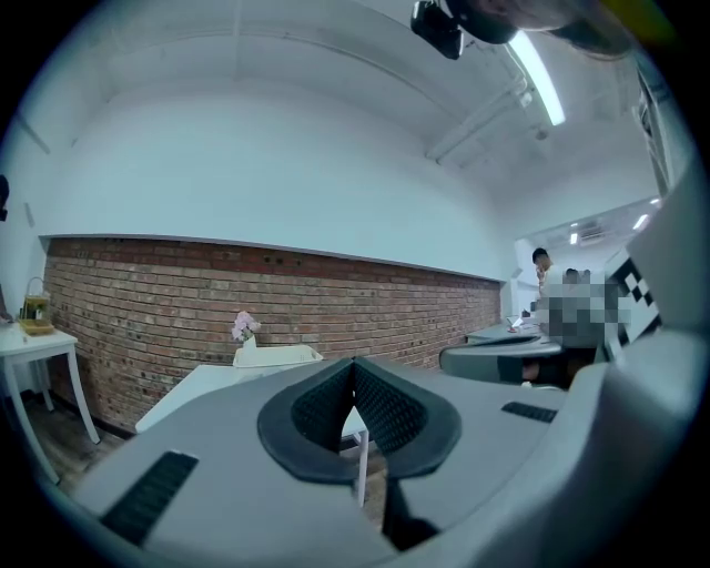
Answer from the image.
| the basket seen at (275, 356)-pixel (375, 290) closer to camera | The basket seen at (275, 356) |
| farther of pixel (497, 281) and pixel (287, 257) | Pixel (497, 281) |
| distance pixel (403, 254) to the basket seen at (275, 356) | 103.4 centimeters |
